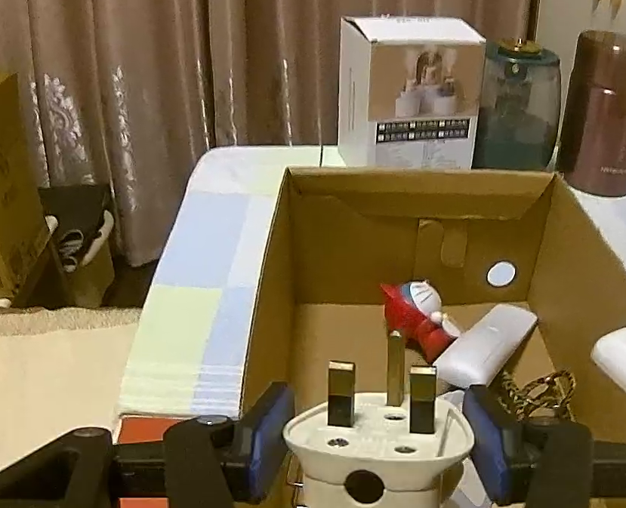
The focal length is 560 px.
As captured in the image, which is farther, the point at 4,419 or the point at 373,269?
the point at 4,419

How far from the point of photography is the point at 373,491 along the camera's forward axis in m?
0.121

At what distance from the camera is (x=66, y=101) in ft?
5.044

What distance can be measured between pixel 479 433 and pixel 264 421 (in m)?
0.049

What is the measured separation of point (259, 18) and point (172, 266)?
1.075 metres

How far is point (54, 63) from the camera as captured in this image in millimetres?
1458

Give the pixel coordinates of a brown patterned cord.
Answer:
[543, 387]

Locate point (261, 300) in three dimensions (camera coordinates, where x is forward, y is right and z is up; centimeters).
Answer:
(29.5, -2.7, -2.4)

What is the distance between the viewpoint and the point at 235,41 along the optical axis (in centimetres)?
138.8

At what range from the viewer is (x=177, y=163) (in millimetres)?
1671

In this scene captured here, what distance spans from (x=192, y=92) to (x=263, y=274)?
1.352 m

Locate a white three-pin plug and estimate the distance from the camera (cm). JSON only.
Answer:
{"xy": [375, 463], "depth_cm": 11.8}

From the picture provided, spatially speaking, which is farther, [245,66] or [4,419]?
[245,66]

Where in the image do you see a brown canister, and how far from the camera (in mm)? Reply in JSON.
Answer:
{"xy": [611, 116], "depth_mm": 591}

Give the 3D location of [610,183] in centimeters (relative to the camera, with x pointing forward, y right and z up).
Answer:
(62.9, 36.8, 9.0)

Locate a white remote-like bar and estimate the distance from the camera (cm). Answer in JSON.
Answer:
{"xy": [491, 336], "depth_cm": 38.6}

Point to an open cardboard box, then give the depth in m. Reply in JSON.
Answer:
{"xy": [590, 247], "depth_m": 0.346}

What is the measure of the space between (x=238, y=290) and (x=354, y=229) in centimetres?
13.0

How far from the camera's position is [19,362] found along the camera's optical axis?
2.664ft

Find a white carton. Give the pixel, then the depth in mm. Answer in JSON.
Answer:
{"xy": [411, 92], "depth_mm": 576}

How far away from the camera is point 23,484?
78mm

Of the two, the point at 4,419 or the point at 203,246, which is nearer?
the point at 203,246

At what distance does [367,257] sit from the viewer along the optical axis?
455 millimetres
